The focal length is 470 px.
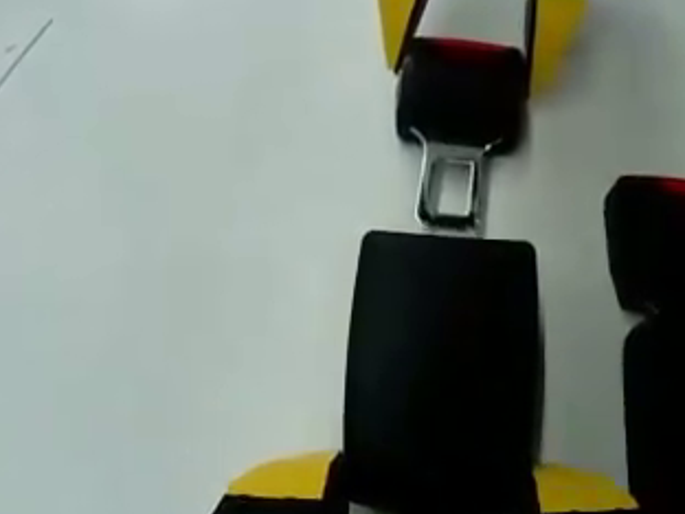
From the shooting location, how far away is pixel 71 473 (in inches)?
5.55

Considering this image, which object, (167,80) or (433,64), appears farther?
(167,80)

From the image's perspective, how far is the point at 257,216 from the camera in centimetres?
17.9

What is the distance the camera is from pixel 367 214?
17.2 cm

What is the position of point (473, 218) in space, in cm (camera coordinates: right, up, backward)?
(4.7, 1.4, -16.1)

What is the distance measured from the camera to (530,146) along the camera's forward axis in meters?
0.177

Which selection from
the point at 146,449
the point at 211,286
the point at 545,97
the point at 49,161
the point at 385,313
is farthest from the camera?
the point at 49,161

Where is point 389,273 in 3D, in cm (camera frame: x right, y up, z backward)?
(1.3, -0.4, -12.4)

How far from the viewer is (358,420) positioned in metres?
0.107

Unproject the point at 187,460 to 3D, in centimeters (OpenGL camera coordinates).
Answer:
(-5.4, -6.7, -13.9)

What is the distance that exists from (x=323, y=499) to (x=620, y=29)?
274 millimetres

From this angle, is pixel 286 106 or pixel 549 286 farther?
pixel 286 106

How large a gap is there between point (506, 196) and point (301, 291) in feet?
0.275

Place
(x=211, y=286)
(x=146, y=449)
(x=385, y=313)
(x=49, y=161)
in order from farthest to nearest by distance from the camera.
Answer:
(x=49, y=161) → (x=211, y=286) → (x=146, y=449) → (x=385, y=313)

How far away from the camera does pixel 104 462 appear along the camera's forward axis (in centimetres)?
14.2

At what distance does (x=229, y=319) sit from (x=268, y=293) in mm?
17

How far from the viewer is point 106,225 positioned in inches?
7.49

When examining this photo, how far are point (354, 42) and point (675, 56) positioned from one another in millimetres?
184

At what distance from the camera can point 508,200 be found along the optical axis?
166 millimetres

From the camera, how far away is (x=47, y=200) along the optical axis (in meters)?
0.205

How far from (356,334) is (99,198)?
15.1cm

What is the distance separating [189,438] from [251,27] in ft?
0.712

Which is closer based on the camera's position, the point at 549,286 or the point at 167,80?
the point at 549,286
